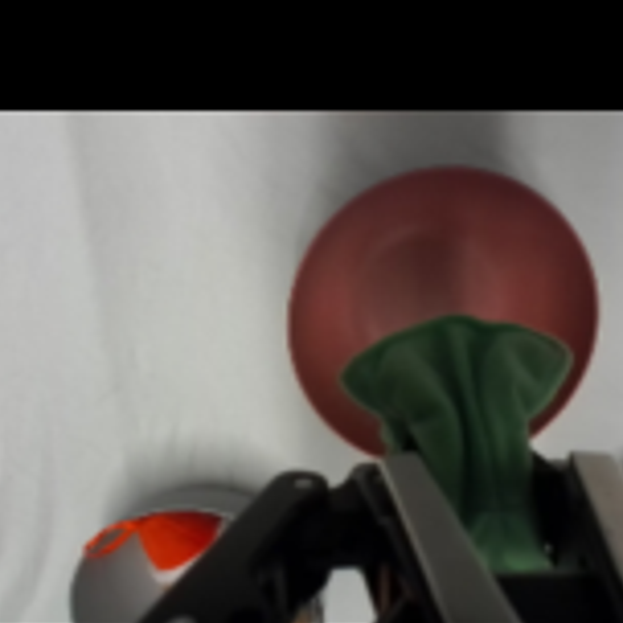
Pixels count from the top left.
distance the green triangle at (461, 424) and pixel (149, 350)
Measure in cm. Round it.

about 28 centimetres

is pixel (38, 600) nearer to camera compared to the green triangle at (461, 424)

no

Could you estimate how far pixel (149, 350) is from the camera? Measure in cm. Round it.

about 36 centimetres

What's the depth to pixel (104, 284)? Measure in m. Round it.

about 0.36 metres

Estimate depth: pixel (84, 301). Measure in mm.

about 360 millimetres

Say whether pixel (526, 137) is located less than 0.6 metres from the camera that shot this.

yes

